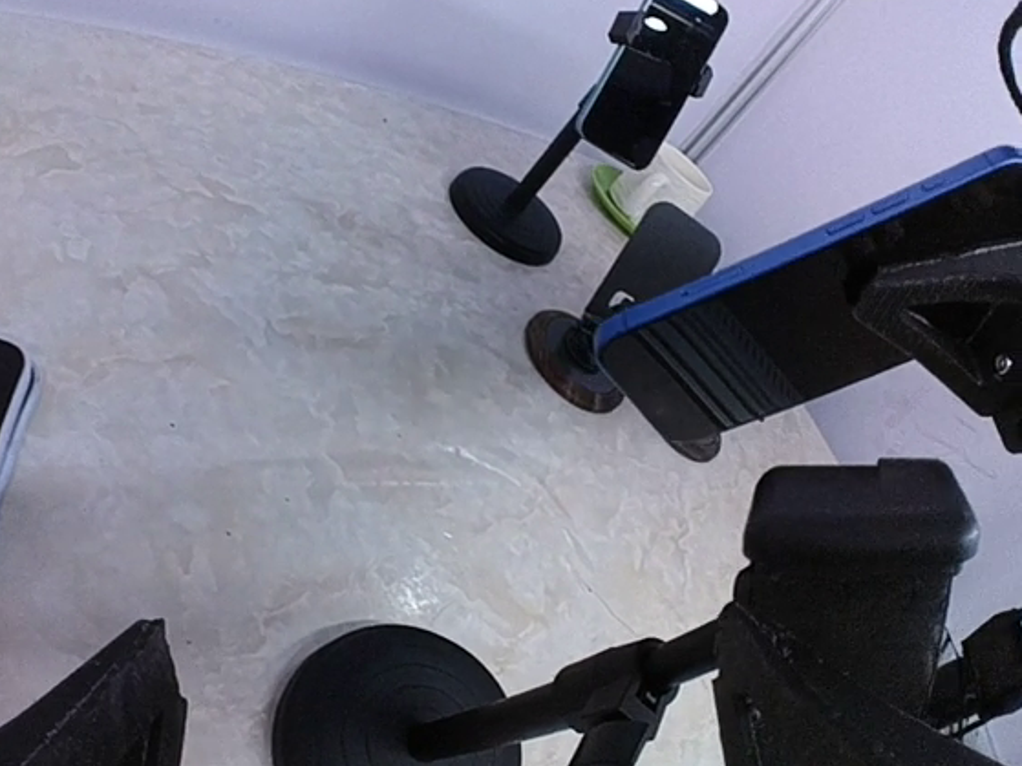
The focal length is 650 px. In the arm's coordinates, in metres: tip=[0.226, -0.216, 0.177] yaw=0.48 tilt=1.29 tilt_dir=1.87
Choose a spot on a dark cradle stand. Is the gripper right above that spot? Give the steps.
Dark cradle stand: pixel (825, 644)
Where the gripper would land: (206, 752)
Offset right in the image ≈ 0.038 m
Offset up in the image ≈ -0.010 m (measured in the arm's xy plane; from this camera angle, the point appears above the landing spot)
Image right, in the arm's axes = (cos(yaw), sin(yaw)) = (cos(0.48), sin(0.48)) = (0.887, 0.462)
Image up, in the arm's axes = (-sin(yaw), cos(yaw)) = (-0.462, 0.887)
Move = offset right × image right + offset up × image up = 0.038 × (0.887, 0.462) + (-0.010) × (-0.462, 0.887) = (0.038, 0.009) m
Target = tip + move = (0.226, -0.216) + (0.038, 0.009) = (0.264, -0.207) m
Length of the move = √(0.038² + 0.009²) = 0.039 m
Lined up (within 0.02 m)? 0.039 ≥ 0.02, so no
